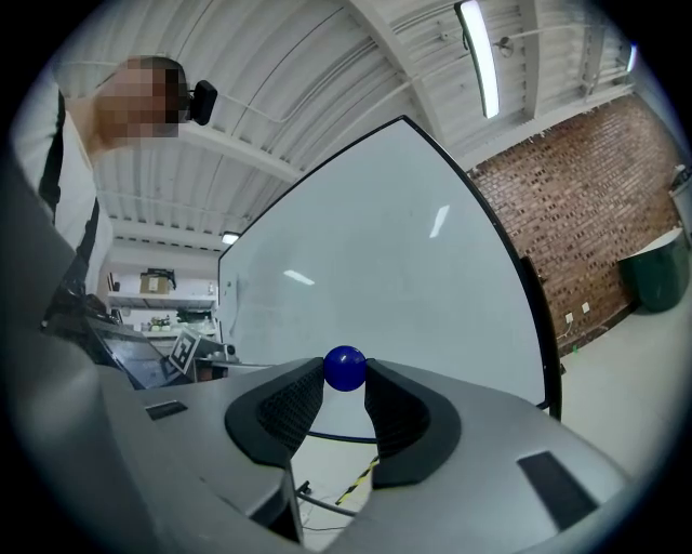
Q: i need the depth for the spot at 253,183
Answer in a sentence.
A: The image puts the spot at 253,183 at a depth of 162 cm.
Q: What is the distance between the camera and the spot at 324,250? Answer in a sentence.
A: The range from the camera to the spot at 324,250 is 47 cm.
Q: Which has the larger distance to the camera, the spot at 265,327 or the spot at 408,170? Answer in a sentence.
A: Checking the spot at 265,327 against the spot at 408,170, the farther from the camera turns out to be the spot at 265,327.
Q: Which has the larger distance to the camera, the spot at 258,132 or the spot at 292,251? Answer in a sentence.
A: As for the spot at 258,132 and the spot at 292,251, the farther away is the spot at 258,132.
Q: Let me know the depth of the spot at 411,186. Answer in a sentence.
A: In camera coordinates, the spot at 411,186 has a depth of 37 cm.
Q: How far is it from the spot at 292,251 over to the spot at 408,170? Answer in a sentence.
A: The distance from the spot at 292,251 to the spot at 408,170 is 44 cm.
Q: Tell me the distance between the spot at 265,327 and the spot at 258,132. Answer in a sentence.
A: The estimated distance from the spot at 258,132 to the spot at 265,327 is 172 cm.
